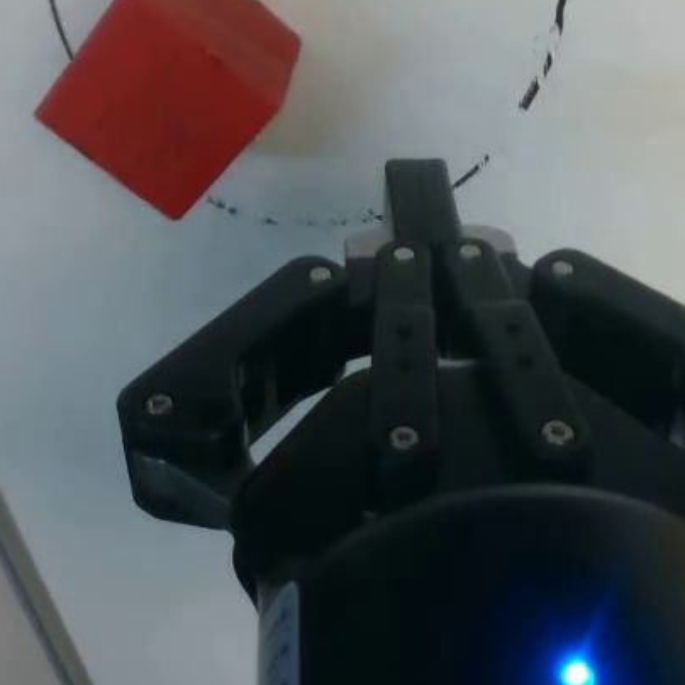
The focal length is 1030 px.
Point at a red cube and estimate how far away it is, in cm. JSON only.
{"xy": [180, 75], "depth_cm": 25.0}
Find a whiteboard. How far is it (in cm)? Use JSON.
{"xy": [667, 155], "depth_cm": 31.2}
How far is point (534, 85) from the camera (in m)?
0.303
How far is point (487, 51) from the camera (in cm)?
29.8
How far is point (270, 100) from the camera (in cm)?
25.4
